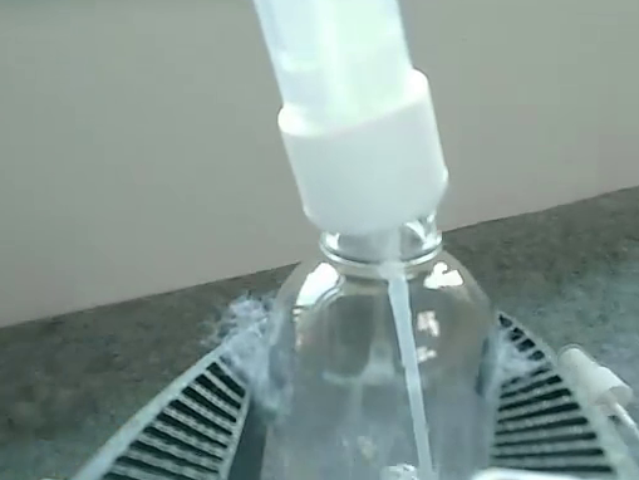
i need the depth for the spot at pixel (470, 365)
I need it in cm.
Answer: 10.3 centimeters
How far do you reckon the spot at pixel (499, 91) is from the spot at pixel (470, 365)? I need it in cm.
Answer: 34.2 centimeters
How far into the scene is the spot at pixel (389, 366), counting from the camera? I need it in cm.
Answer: 10.1 centimeters
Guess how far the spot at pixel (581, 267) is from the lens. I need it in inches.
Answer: 17.1 inches
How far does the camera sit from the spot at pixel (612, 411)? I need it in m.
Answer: 0.306 meters
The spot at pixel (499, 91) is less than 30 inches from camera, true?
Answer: yes
